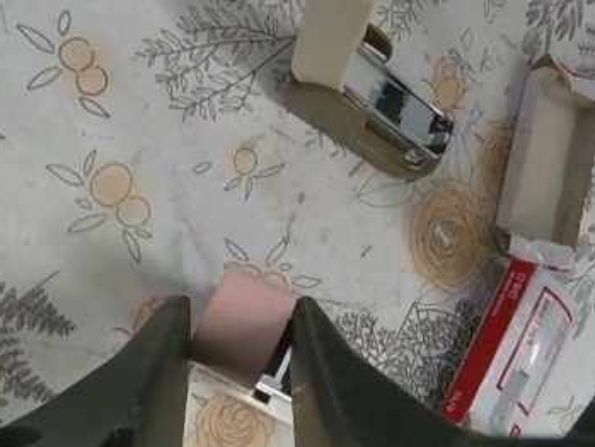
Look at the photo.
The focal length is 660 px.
The distance from the camera to the beige block at (248,323) comes out to 14.0 centimeters.
In camera coordinates, point (461,220) has a depth of 25.4 centimeters.
Relative to the camera, point (529,238) sits at a depth of 27.2 centimeters.
Of the pair point (176,69) and point (452,226), the one farther out is point (452,226).
Going straight from the beige block at (248,323) to point (529,238) covers 16.8 centimeters.
Given point (300,340) and point (290,9), the farther one from the lens is point (290,9).
Point (29,386) has a depth from the camera of 17.1 centimeters.
